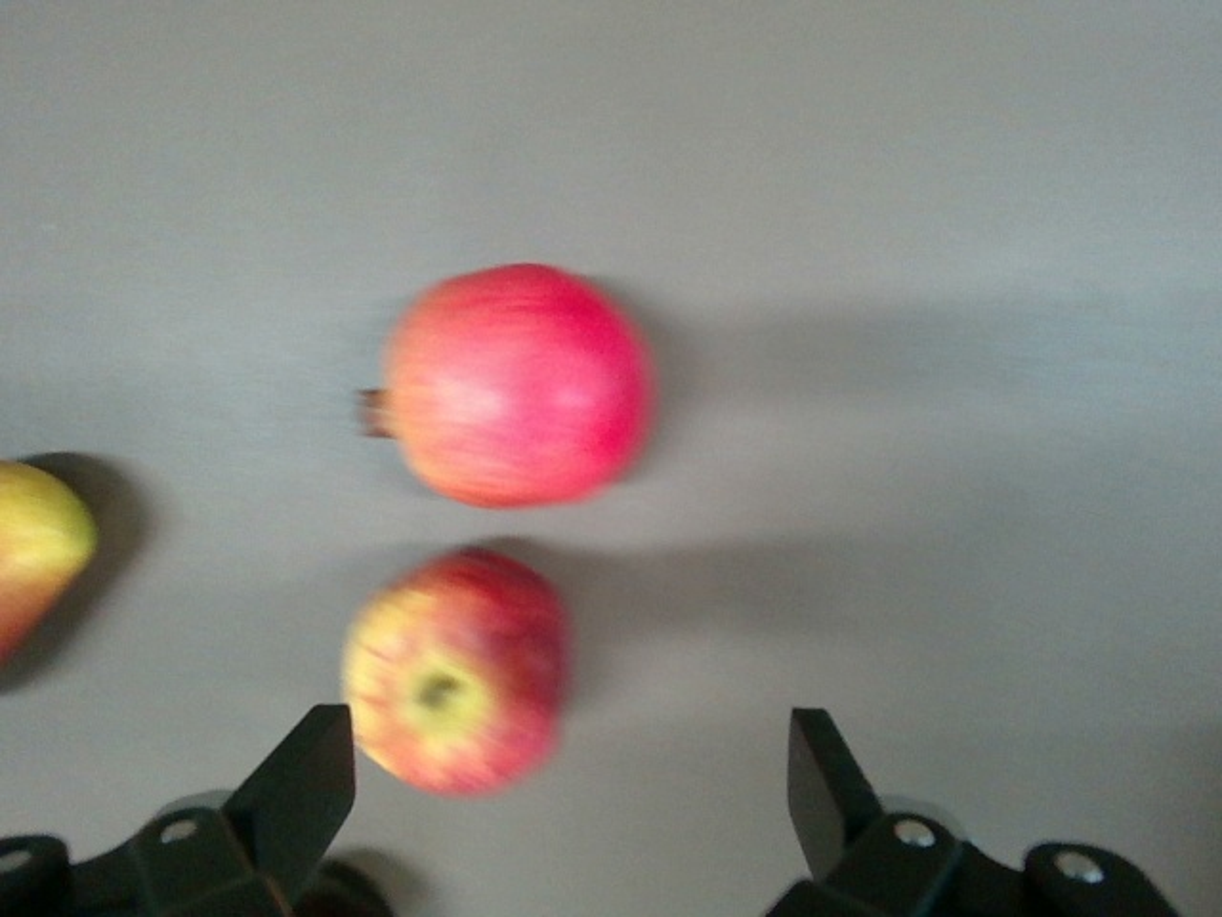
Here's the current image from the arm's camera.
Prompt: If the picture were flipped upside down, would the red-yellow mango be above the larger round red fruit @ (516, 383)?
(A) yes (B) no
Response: (A)

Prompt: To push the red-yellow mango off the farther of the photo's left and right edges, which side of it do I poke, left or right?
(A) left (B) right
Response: (A)

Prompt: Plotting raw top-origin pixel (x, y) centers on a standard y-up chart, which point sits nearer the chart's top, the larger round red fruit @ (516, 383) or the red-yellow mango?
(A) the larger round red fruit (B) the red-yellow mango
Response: (B)

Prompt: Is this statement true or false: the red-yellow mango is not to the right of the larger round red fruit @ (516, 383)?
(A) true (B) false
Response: (A)

